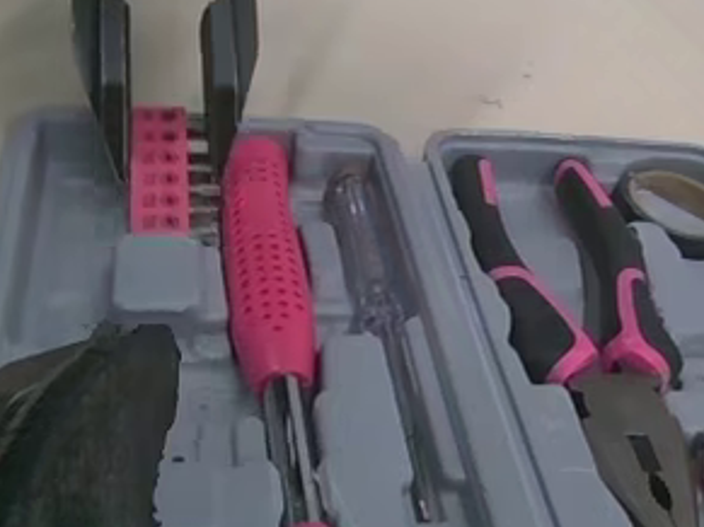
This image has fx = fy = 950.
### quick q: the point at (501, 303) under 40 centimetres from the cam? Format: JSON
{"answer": true}

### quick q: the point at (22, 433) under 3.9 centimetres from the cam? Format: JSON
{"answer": false}

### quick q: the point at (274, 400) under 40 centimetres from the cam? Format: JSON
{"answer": true}

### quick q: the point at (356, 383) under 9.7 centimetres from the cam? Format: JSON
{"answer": false}

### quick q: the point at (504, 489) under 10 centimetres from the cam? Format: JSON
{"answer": false}

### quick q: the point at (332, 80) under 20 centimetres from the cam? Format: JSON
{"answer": false}

